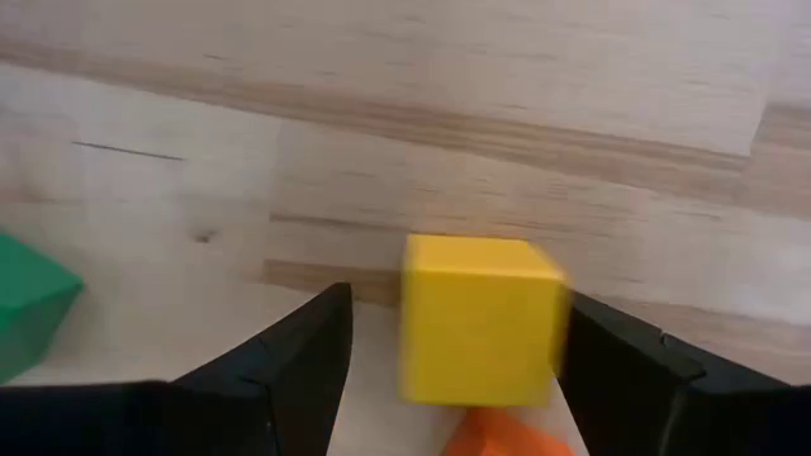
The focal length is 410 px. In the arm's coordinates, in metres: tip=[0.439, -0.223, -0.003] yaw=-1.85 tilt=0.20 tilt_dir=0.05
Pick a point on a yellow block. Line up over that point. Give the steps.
Yellow block: at (485, 302)
Going straight down, the gripper lands at: (453, 299)
Gap right in the picture ≈ 0.006 m
Gap up in the picture ≈ 0.009 m
Picture right, in the arm's axes = (cos(yaw), sin(yaw)) = (cos(-1.85), sin(-1.85)) = (-0.276, -0.961)
Picture up, in the arm's axes = (-sin(yaw), cos(yaw)) = (0.961, -0.276)
Move = gap right * picture right + gap up * picture up = 0.006 * (-0.276, -0.961) + 0.009 * (0.961, -0.276) = (0.007, -0.008) m
Goal = tip + move = (0.439, -0.223) + (0.007, -0.008) = (0.446, -0.231) m
Length of the move = sqrt(0.007^2 + (-0.008)^2) = 0.011 m
Already lined up (within 0.02 m)? 0.011 < 0.02, so yes
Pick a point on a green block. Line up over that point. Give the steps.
Green block: at (41, 286)
Going straight down, the gripper lands at: (453, 299)
Gap right in the picture ≈ -0.104 m
Gap up in the picture ≈ 0.004 m
Picture right, in the arm's axes = (cos(yaw), sin(yaw)) = (cos(-1.85), sin(-1.85)) = (-0.276, -0.961)
Picture up, in the arm's axes = (-sin(yaw), cos(yaw)) = (0.961, -0.276)
Move = gap right * picture right + gap up * picture up = -0.104 * (-0.276, -0.961) + 0.004 * (0.961, -0.276) = (0.033, 0.099) m
Goal = tip + move = (0.439, -0.223) + (0.033, 0.099) = (0.472, -0.124) m
Length of the move = sqrt(0.033^2 + 0.099^2) = 0.104 m
Already lined up (within 0.02 m)? 0.104 >= 0.02, so no
